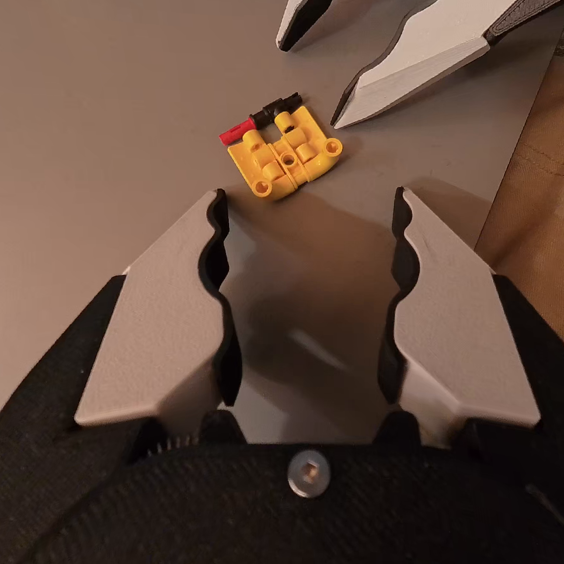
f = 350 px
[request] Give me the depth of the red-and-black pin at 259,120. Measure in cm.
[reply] 14.5
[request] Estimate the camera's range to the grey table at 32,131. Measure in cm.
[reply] 16.0
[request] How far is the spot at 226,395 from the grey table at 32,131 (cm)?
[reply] 15.7
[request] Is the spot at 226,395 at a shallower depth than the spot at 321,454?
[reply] No.
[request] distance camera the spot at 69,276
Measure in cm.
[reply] 15.5
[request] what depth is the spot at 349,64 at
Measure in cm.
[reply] 14.9
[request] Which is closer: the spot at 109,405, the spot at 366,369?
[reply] spot at 109,405
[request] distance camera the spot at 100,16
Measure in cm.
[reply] 16.1
